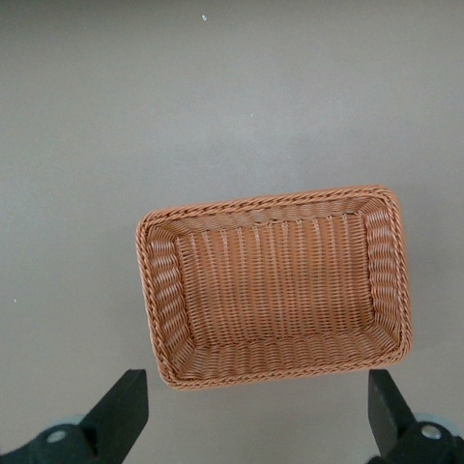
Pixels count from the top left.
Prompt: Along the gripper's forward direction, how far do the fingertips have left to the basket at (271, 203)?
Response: 0.325 meters

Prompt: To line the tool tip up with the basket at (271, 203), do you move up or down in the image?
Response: up

